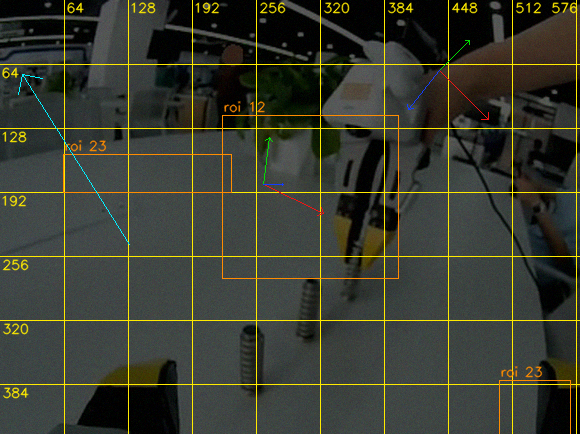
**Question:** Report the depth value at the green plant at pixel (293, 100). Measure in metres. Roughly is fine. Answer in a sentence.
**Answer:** By my estimate, the green plant at pixel (293, 100) is 0.7 m from the camera.

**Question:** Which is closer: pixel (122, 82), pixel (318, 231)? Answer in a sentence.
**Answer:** Of pixel (318, 231) and pixel (122, 82), the one nearer the lens is pixel (318, 231).

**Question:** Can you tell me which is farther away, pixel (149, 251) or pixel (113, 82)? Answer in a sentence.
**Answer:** Of pixel (149, 251) and pixel (113, 82), the one with the larger depth is pixel (113, 82).

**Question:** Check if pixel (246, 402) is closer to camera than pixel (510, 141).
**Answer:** Yes

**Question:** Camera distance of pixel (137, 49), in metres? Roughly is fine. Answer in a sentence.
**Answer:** Relative to the camera, pixel (137, 49) sits at a depth of 4.7 m.

